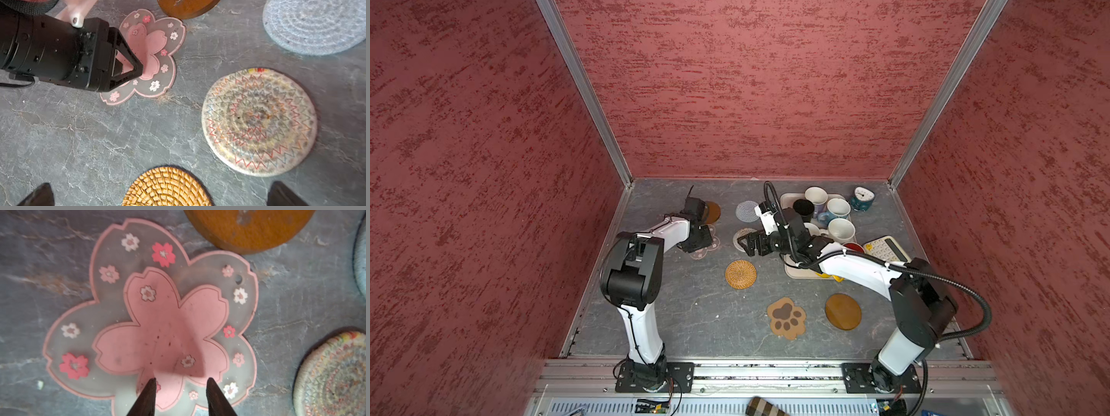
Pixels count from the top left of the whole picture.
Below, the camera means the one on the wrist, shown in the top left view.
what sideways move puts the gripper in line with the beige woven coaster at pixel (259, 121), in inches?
right 4.2 in

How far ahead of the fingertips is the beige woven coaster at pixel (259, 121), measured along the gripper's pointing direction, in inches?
roughly 4.5 in

